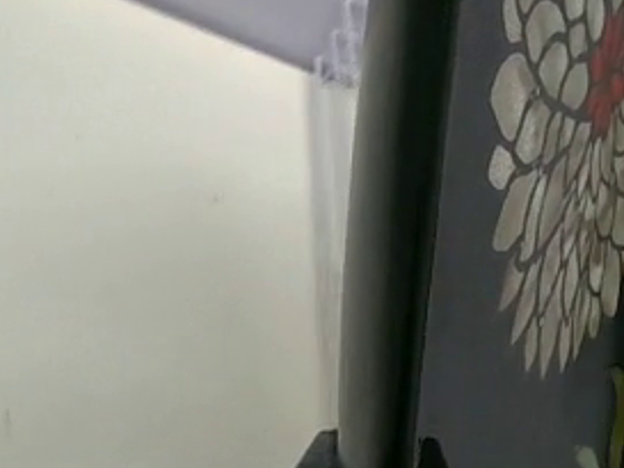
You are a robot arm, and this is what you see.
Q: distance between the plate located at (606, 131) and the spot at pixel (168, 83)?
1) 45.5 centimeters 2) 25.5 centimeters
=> 1) 45.5 centimeters
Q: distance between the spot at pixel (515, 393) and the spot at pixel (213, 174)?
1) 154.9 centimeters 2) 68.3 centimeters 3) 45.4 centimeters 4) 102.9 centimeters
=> 3) 45.4 centimeters
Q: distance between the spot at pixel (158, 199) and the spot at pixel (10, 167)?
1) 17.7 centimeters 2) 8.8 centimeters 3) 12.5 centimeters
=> 2) 8.8 centimeters
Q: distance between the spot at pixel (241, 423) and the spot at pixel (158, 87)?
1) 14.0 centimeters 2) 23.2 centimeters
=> 2) 23.2 centimeters
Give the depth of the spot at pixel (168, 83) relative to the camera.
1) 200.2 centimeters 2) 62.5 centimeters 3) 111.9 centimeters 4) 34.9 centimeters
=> 2) 62.5 centimeters
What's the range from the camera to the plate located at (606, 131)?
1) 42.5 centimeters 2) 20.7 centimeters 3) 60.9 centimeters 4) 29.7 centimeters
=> 2) 20.7 centimeters
